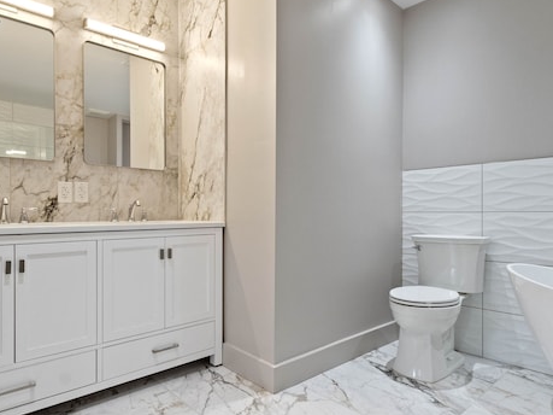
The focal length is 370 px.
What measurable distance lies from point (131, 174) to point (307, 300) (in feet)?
4.52

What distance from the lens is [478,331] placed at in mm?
2536

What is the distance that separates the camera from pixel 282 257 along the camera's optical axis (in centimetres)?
200

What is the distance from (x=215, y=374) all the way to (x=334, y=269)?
0.93 metres

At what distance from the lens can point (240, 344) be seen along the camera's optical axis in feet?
7.05

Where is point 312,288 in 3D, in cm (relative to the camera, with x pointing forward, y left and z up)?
(217, -20, -47)

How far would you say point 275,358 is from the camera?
1.96m

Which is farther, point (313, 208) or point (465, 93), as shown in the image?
point (465, 93)

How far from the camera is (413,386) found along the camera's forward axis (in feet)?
6.77

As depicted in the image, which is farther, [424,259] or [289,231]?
[424,259]

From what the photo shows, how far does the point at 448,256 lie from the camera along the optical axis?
2453 millimetres

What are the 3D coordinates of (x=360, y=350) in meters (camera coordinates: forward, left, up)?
(2.47, -0.53, -0.92)

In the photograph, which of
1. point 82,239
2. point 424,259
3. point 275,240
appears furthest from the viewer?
point 424,259

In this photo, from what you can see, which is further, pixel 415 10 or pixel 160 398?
pixel 415 10

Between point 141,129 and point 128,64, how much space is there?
43cm

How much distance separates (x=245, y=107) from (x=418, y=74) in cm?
147

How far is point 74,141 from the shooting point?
83.5 inches

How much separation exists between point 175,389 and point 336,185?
1467mm

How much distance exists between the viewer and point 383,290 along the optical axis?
2720mm

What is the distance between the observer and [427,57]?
2.79 meters

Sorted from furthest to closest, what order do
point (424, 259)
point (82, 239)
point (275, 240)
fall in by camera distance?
point (424, 259), point (275, 240), point (82, 239)

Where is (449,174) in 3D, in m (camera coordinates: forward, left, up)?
(2.66, -1.18, 0.23)

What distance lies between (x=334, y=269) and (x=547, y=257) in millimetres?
1211
